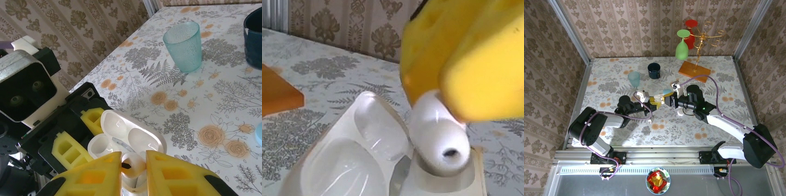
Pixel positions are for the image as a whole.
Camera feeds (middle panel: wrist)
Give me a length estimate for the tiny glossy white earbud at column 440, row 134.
It measures roughly 0.020 metres.

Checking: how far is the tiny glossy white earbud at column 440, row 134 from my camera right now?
That's 0.084 metres.

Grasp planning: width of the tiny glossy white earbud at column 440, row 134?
Around 0.012 metres across.

